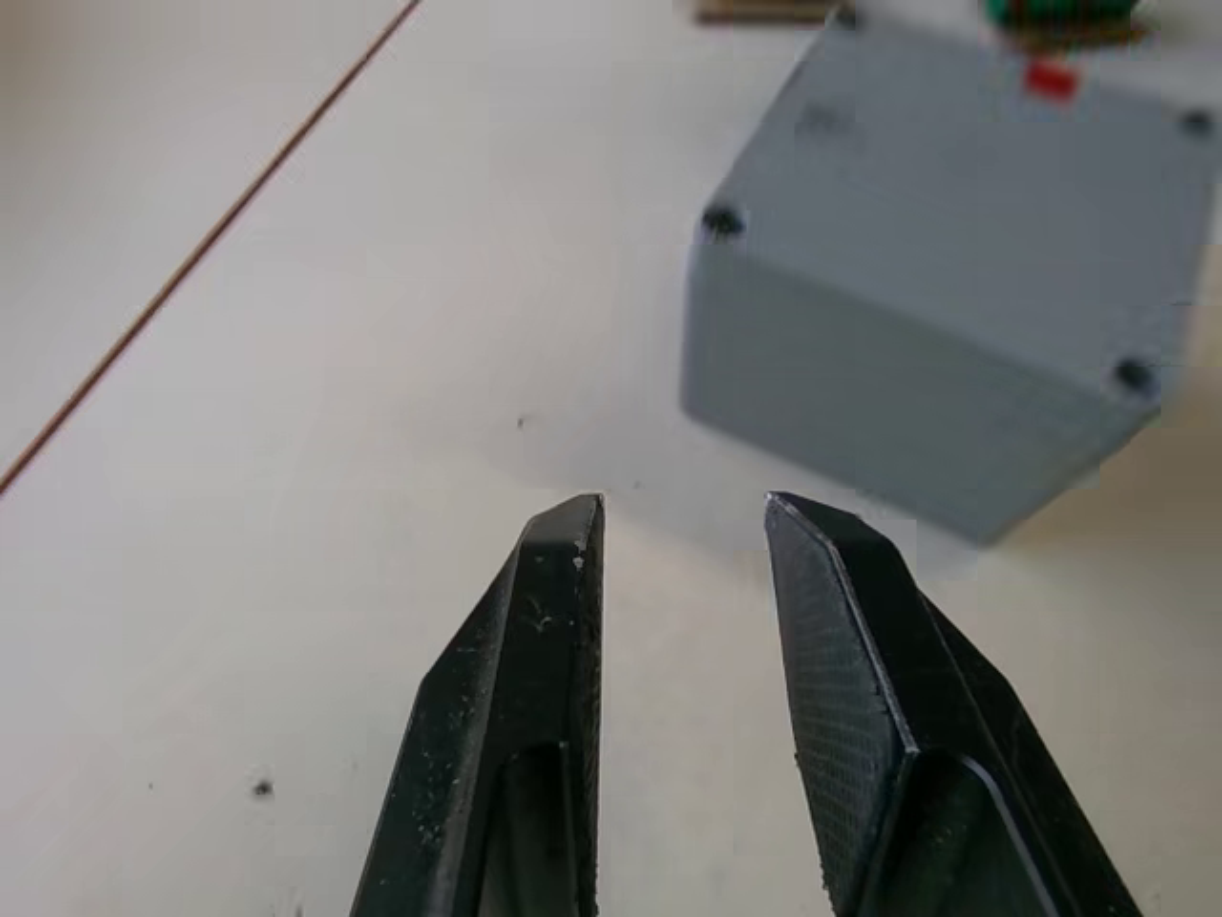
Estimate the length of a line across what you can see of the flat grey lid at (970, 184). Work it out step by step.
Physical span ≈ 7.7 cm
Opposite edges: (772, 109), (1199, 272)
Span in pixels = √((1199 - 772)² + (272 - 109)²) = 457 px
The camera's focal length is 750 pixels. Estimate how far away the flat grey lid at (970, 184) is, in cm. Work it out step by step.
Depth = focal length × physical span / span in pixels = 750 × 7.7 / 457 = 12.6 cm
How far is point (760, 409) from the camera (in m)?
0.154
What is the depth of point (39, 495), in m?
0.162
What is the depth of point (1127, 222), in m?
0.128
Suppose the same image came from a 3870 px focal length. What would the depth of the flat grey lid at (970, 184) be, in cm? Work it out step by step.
Depth = focal length × physical span / span in pixels = 3870 × 7.7 / 457 = 65.2 cm
